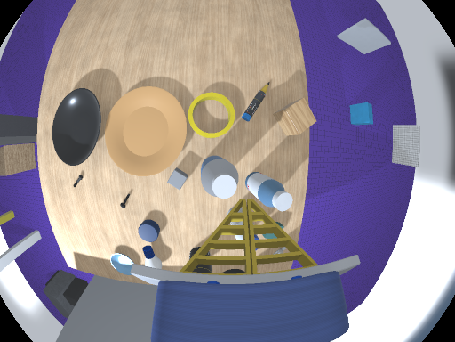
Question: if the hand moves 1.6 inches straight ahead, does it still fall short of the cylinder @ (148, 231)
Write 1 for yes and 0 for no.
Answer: 1

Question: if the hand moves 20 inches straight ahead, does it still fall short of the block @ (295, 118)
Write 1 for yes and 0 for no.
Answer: 0

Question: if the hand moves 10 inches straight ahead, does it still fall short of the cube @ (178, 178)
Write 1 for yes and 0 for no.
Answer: 0

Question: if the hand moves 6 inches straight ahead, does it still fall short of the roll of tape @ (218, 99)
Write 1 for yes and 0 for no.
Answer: 1

